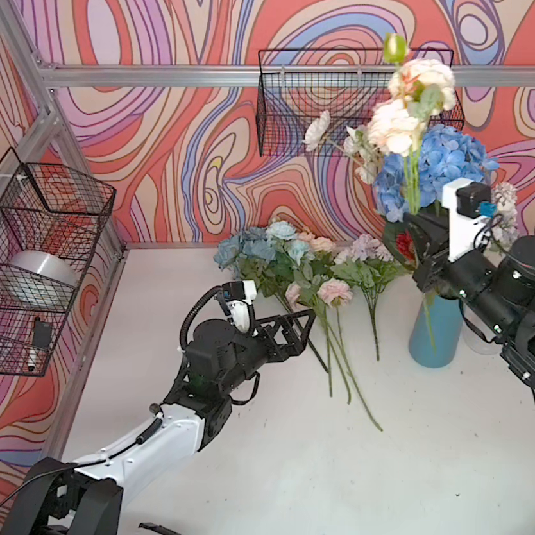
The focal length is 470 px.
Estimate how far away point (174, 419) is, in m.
0.59
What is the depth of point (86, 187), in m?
0.87
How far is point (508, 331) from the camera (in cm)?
54.1
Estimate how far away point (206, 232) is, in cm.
124.9
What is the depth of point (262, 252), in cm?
110.3
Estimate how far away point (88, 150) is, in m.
1.05
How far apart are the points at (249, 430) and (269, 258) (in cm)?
40.1
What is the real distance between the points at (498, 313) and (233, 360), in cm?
36.6
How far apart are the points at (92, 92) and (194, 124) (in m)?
0.21
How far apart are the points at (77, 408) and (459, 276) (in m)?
0.80
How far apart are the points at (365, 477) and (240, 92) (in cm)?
80.6
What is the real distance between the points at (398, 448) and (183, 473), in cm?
41.0
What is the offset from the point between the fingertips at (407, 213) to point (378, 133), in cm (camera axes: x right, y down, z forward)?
-4.9, -8.3, -7.9
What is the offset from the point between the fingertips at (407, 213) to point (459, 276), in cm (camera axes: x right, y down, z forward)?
4.9, 8.8, -7.5
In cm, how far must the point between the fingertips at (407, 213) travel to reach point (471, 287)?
14.6
